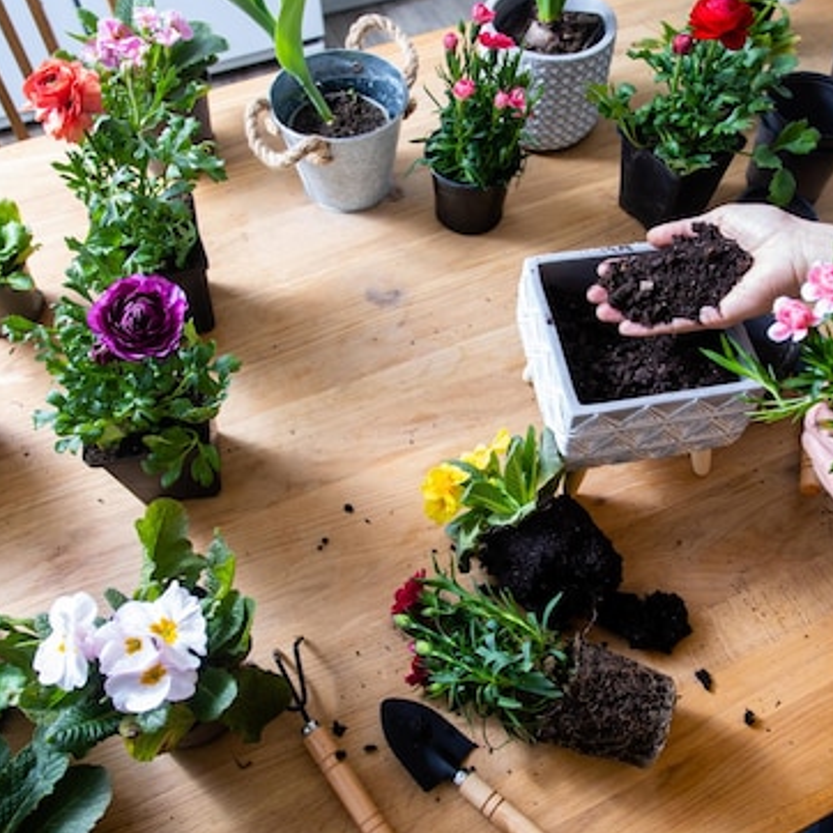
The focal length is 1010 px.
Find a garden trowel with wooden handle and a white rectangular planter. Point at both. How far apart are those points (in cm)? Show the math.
Garden trowel with wooden handle: pixel (447, 760), depth ≈ 73.8 cm
White rectangular planter: pixel (629, 415), depth ≈ 78.3 cm
Difference in the image plane ≈ 28.8 cm
Depth difference = 78.3 − 73.8 = 4.5 cm
Straight-line distance = √(difference in the image plane² + depth difference²) = √(28.8² + 4.5²) = 29.1 cm
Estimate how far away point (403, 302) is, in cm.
100.0
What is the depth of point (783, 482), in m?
0.893
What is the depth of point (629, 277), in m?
0.852
